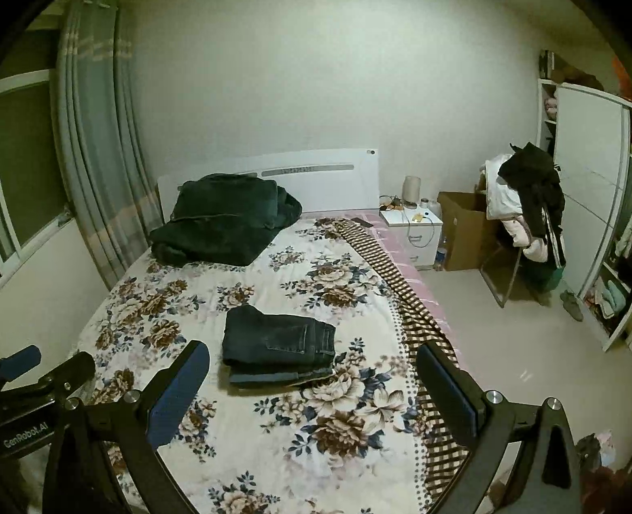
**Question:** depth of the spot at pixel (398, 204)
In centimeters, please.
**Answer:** Roughly 178.9 cm from the viewpoint.

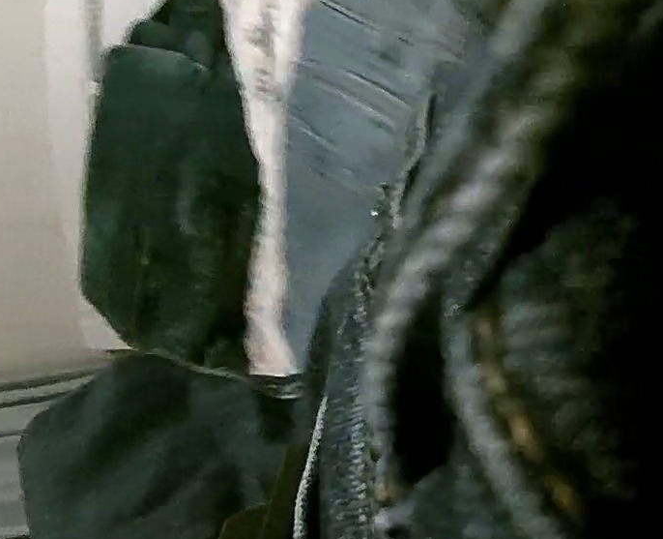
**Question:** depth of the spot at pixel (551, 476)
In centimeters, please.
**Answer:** Roughly 4.8 cm from the viewpoint.

